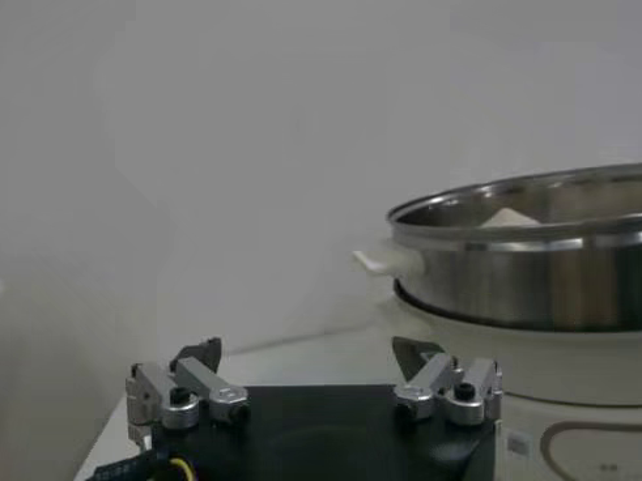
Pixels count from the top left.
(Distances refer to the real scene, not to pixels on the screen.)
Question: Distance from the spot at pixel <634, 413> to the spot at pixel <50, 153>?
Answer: around 748 millimetres

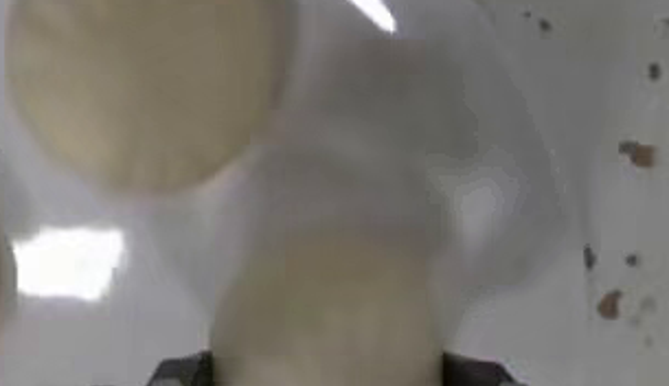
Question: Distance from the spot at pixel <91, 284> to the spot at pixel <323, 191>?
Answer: around 85 millimetres

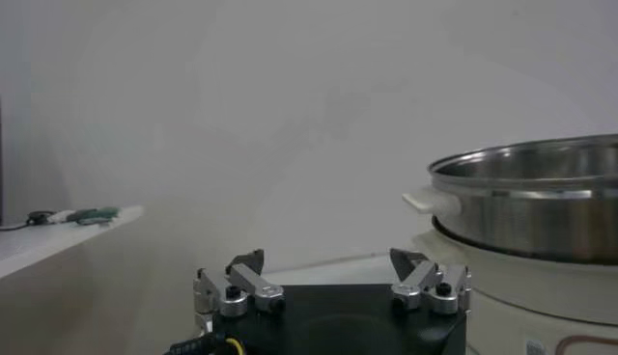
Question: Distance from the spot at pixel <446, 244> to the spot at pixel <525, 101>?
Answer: around 487 millimetres

